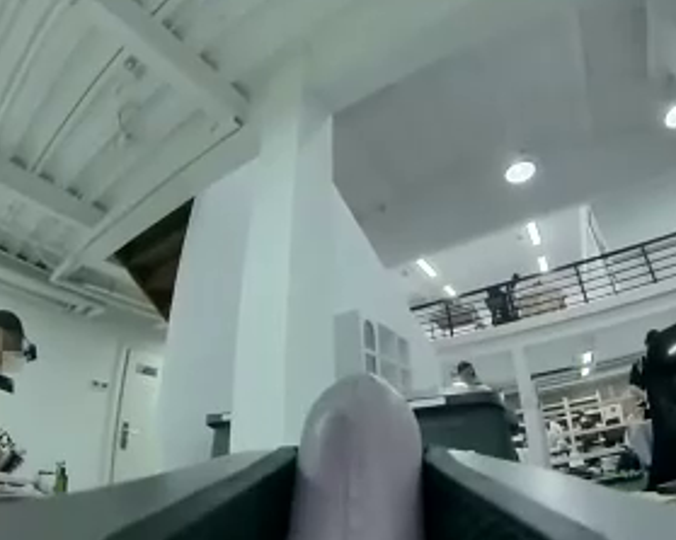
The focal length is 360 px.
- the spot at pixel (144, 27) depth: 1.4 metres
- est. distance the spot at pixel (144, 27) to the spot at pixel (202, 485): 1.9 metres
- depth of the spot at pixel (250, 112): 1.8 metres
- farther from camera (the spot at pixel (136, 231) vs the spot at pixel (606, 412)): The spot at pixel (606, 412)
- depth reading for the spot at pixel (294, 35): 1.5 metres
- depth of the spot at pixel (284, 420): 0.9 metres
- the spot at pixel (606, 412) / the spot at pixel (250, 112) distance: 6.1 metres
